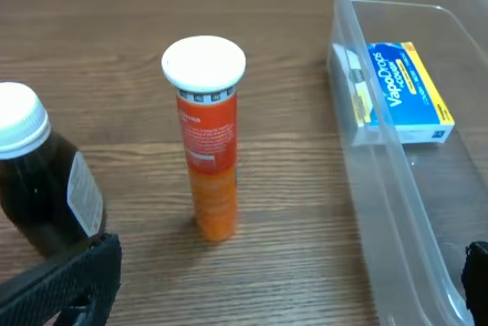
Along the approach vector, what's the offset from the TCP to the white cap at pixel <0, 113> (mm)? Approx. 66 mm
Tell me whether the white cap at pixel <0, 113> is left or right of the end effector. Left
